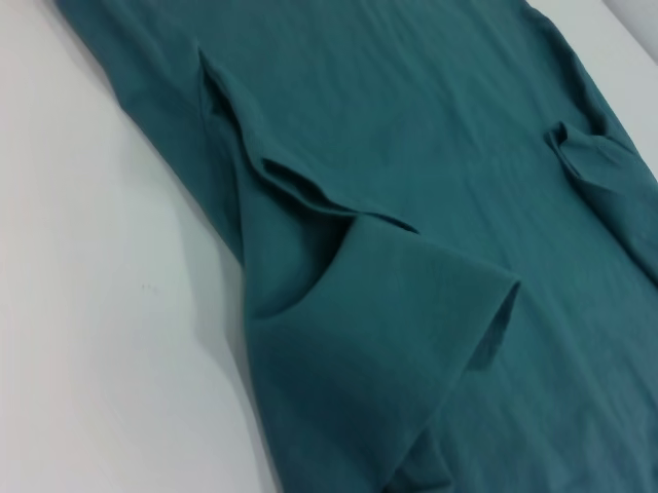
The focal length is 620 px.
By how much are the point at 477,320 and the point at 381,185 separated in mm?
113

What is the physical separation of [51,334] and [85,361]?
0.042ft

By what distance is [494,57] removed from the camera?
0.501m

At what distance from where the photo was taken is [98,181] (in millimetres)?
230

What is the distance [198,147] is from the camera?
251mm

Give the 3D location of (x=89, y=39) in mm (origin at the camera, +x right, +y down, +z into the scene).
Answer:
(-98, -90, 268)

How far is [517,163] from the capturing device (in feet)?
1.348

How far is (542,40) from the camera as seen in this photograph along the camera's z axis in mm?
577

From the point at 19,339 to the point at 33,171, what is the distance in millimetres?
66

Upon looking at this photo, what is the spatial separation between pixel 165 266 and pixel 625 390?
0.792 ft

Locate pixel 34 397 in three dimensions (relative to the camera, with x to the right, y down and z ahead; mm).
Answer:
(-79, 41, 174)

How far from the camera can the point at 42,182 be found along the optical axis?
0.217 m

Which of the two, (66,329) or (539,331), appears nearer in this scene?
(66,329)

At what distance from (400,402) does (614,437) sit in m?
0.145

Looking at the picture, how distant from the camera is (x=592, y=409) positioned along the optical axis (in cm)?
29.7

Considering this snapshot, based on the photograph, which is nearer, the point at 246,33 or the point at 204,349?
the point at 204,349

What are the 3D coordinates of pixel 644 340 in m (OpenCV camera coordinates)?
(0.184, 0.052, 0.362)

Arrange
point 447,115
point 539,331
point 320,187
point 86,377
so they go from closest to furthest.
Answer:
point 86,377 → point 320,187 → point 539,331 → point 447,115

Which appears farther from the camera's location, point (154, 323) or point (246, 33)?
point (246, 33)

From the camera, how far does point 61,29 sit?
0.268 metres

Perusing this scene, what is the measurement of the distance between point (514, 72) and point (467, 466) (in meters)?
0.364

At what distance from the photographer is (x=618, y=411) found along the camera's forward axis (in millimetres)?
307

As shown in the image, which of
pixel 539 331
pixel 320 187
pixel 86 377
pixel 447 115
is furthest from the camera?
pixel 447 115
